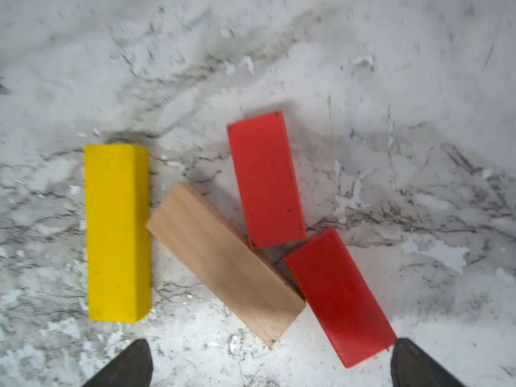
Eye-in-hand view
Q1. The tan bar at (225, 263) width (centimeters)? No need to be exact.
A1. Roughly 3 cm.

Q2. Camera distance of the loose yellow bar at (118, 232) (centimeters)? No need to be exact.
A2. It's 13 cm away.

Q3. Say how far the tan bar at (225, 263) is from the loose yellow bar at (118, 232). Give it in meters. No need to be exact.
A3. I'd say 0.06 m.

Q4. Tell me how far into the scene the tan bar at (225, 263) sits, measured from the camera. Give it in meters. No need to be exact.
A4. Estimated at 0.13 m.

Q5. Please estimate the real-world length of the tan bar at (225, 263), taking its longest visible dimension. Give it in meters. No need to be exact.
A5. It measures roughly 0.09 m.

